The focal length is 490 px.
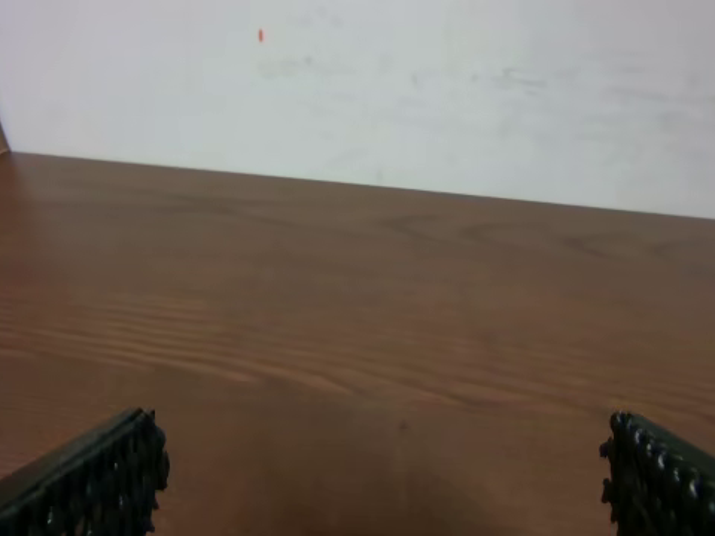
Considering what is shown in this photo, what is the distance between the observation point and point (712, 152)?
51.8cm

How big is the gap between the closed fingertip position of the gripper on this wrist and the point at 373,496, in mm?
185

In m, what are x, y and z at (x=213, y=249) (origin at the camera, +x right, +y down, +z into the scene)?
(-0.132, -0.017, 0.461)

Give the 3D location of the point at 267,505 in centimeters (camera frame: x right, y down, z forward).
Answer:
(-4.6, 12.3, 25.3)

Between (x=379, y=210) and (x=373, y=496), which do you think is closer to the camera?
(x=373, y=496)

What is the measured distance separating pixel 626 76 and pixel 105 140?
0.607 meters

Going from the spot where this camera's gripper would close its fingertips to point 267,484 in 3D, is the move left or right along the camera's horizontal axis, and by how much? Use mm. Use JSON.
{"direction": "left", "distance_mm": 55}

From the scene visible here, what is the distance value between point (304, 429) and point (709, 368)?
0.302 m

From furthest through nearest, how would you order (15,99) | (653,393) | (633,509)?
(15,99)
(653,393)
(633,509)

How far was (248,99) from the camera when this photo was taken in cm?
56.1

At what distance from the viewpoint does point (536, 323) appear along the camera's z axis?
0.381m

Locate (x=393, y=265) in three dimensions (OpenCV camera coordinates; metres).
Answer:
(0.035, -0.002, 0.447)

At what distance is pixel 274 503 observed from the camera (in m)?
0.254

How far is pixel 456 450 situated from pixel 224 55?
473 millimetres

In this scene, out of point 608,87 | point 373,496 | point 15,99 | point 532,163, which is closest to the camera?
point 373,496

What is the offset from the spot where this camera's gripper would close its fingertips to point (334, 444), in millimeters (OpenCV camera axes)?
(-20, 70, 190)

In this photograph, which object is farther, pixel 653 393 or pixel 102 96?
pixel 102 96

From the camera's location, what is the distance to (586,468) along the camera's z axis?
0.892 feet

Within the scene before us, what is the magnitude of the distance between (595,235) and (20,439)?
0.521 m

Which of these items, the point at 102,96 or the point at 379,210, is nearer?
the point at 379,210

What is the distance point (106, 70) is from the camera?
56.6cm

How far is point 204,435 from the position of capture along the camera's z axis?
289 millimetres

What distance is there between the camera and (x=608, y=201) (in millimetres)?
565

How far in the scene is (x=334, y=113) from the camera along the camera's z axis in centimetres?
55.6

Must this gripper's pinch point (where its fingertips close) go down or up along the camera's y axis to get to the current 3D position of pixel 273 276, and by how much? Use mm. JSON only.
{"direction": "up", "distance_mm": 27}

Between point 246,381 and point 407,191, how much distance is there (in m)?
0.340

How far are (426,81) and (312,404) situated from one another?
0.376 metres
